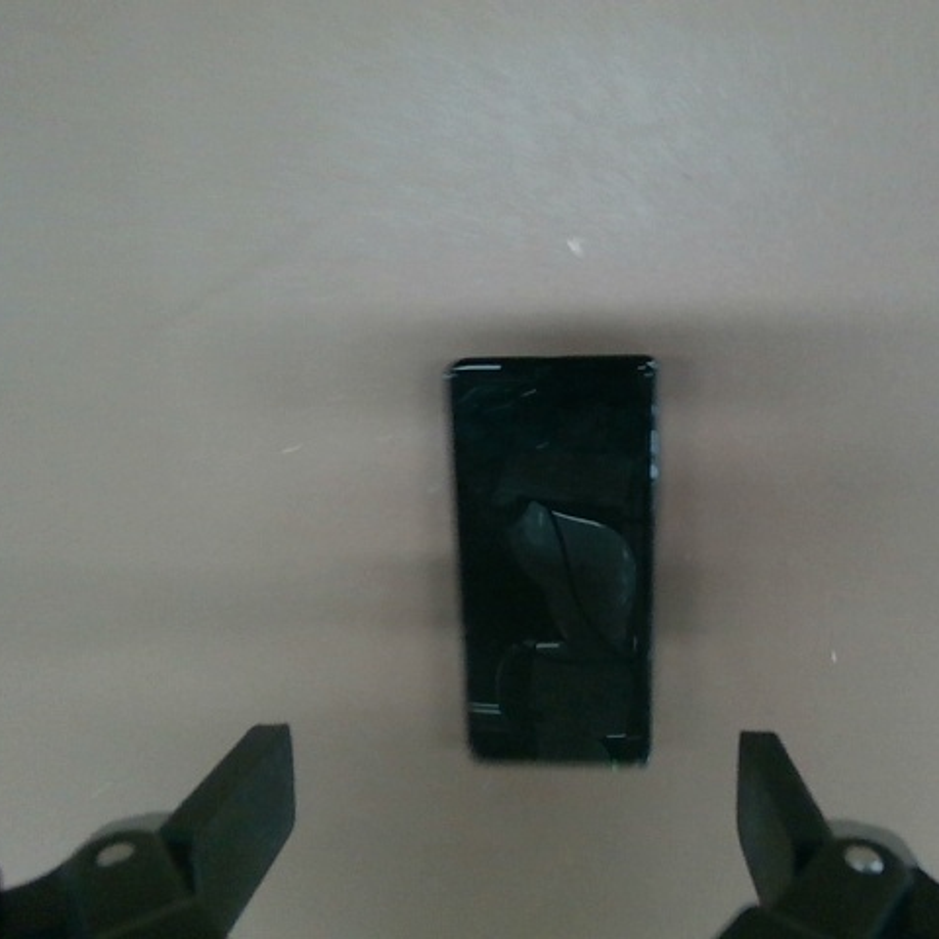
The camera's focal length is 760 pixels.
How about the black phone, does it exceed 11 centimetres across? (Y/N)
N
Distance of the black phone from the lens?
approx. 25.4 centimetres
